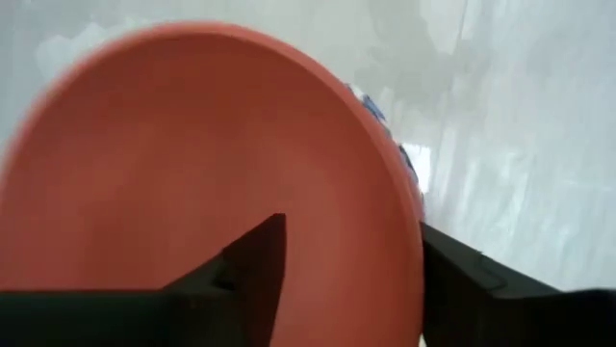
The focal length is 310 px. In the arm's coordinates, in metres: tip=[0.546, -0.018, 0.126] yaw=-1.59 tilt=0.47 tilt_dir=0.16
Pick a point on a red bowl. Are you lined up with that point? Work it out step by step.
Red bowl: at (192, 145)
Where the gripper would land: (341, 228)
Error right in the picture ~ -0.056 m
Error up in the picture ~ 0.030 m
Picture right, in the arm's axes = (cos(yaw), sin(yaw)) = (cos(-1.59), sin(-1.59)) = (-0.019, -1.000)
Picture up, in the arm's axes = (-sin(yaw), cos(yaw)) = (1.000, -0.019)
Move = error right * picture right + error up * picture up = -0.056 * (-0.019, -1.000) + 0.030 * (1.000, -0.019) = (0.031, 0.055) m
Goal = tip + move = (0.546, -0.018) + (0.031, 0.055) = (0.577, 0.037) m
Length of the move = sqrt(0.031**2 + 0.055**2) = 0.063 m
Lined up (within 0.02 m)? 0.063 >= 0.02, so no
